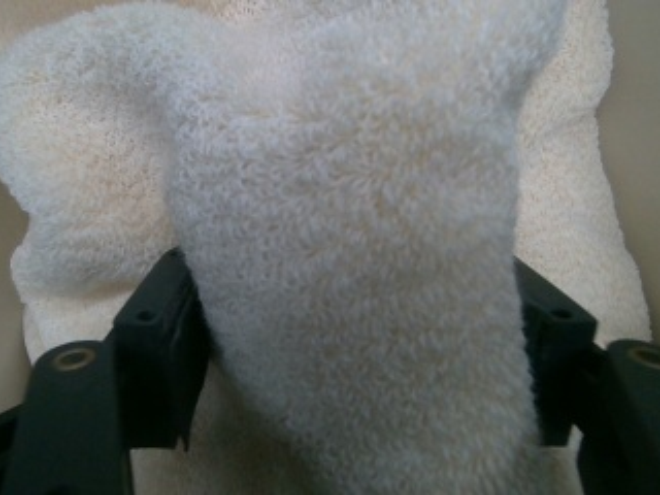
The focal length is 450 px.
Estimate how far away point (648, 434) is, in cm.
5.5
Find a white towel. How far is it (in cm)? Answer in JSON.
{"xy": [281, 135], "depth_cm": 7.7}
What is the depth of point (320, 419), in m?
0.078
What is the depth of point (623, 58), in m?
0.119
